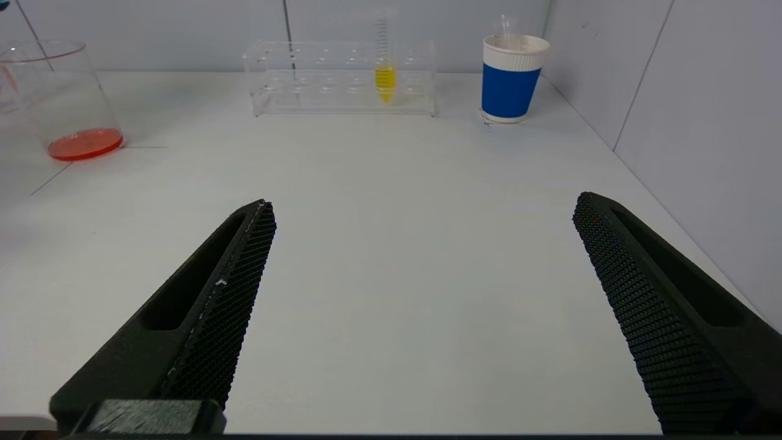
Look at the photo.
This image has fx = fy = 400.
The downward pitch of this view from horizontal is 38 degrees.
